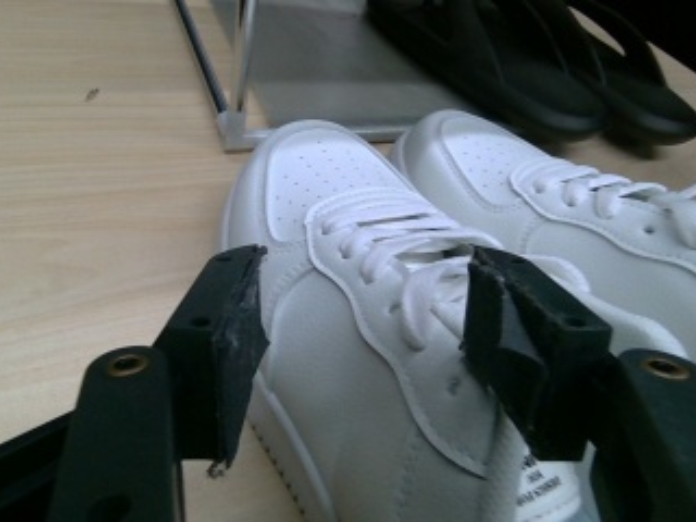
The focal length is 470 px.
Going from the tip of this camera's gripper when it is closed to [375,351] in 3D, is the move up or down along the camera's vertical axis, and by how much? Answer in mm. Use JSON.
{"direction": "down", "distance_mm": 18}

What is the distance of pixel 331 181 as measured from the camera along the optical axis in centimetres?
20.2

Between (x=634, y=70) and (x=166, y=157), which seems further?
(x=634, y=70)

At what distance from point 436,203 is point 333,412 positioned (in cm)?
13.2

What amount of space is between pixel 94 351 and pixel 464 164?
192 millimetres

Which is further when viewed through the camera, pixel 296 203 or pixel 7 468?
pixel 296 203

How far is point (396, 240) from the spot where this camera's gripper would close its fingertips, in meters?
0.04

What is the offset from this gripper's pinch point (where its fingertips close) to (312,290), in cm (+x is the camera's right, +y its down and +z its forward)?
(-1.7, 0.2, 4.7)

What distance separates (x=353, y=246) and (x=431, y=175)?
10.4 cm

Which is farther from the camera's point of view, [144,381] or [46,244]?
[46,244]

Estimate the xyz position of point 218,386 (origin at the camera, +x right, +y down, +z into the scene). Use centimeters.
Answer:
(-2.0, 1.9, 7.2)

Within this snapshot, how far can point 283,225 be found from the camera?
0.603 ft

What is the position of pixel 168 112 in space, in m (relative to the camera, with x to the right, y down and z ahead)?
(-0.116, -0.097, 0.300)

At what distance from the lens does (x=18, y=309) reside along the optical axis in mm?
193

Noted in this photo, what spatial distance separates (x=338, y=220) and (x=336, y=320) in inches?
1.60

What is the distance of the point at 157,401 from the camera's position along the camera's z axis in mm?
59

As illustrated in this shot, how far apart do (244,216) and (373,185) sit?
55 mm

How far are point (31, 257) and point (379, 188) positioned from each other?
0.531 ft

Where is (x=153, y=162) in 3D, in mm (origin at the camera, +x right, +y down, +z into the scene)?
(-113, -57, 268)

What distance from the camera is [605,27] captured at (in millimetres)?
482

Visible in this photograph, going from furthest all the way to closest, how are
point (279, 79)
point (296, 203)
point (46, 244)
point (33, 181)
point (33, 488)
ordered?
point (279, 79) → point (33, 181) → point (46, 244) → point (296, 203) → point (33, 488)

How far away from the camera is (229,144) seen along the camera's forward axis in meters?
0.28

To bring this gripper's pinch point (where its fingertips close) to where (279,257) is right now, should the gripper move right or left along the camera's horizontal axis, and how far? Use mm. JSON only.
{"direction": "left", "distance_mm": 30}

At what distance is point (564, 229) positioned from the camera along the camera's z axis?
202 millimetres

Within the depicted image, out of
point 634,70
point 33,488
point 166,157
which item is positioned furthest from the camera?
point 634,70

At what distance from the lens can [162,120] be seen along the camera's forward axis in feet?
0.96

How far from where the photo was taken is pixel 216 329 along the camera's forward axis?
7.1cm
